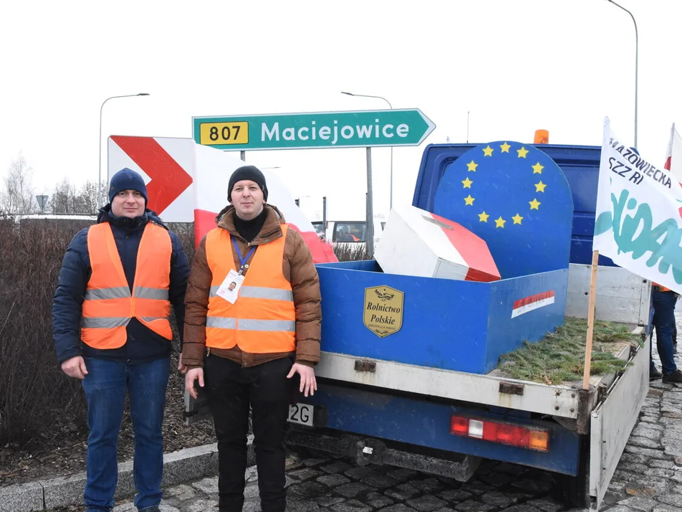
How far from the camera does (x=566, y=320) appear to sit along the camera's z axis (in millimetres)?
4992

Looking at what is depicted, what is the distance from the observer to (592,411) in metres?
3.01

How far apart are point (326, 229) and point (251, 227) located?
62.7ft

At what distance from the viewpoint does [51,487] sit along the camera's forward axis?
3.75 m

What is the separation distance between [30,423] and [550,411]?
3.08 m

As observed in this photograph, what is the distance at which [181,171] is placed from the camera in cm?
493

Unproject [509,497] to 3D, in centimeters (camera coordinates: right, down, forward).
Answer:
(107, 152, 423)

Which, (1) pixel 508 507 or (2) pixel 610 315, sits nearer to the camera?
(1) pixel 508 507

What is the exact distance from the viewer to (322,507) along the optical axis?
400 centimetres

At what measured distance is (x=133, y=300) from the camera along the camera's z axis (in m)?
3.42

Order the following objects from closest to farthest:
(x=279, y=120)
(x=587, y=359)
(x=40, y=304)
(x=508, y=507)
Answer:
1. (x=587, y=359)
2. (x=508, y=507)
3. (x=40, y=304)
4. (x=279, y=120)

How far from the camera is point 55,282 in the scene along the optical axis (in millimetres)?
5249

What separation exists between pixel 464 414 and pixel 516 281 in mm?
717

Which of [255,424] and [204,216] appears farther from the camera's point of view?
[204,216]

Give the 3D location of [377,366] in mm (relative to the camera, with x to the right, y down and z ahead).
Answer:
(185, 550, 3342)

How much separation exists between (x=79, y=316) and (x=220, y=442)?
0.98 m

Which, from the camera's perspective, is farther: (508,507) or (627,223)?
(508,507)

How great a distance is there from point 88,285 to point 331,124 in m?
3.83

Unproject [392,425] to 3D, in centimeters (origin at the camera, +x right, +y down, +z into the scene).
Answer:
(28, 91, 359)

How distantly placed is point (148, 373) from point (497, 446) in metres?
1.83

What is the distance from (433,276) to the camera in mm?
3614

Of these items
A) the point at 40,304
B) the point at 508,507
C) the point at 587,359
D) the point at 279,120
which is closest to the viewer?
the point at 587,359

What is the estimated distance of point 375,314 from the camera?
338 cm
